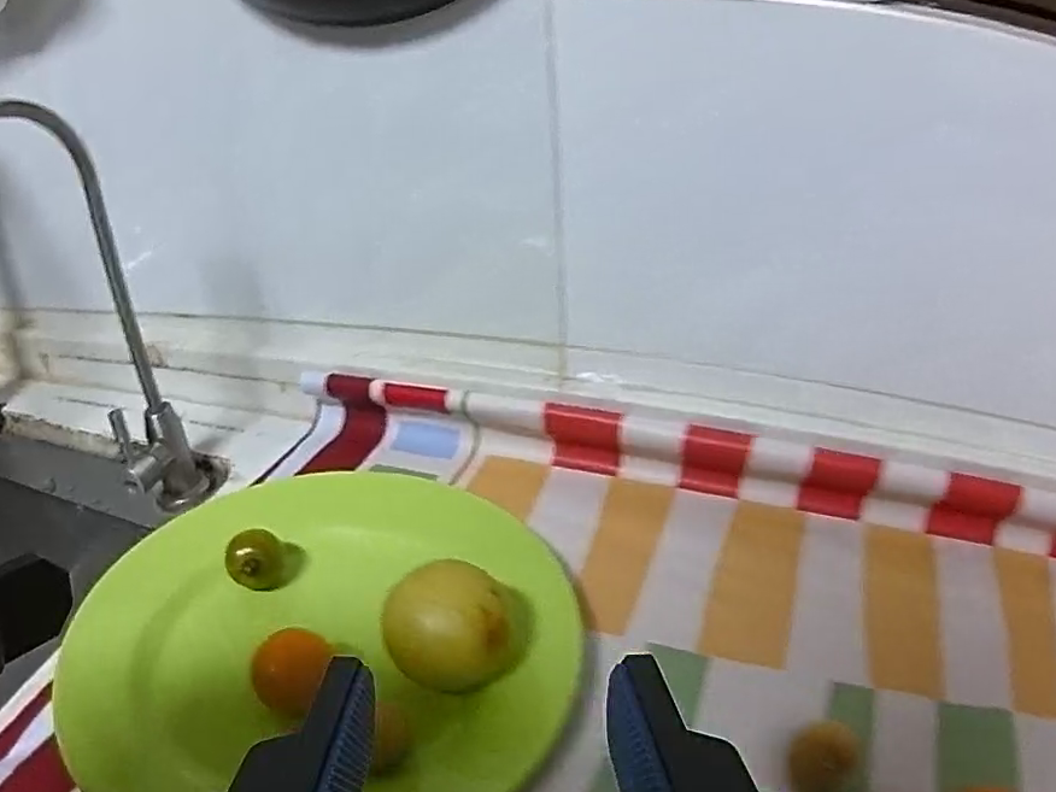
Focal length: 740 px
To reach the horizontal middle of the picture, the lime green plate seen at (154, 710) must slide right.
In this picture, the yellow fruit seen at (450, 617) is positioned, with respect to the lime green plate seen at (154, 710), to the right.
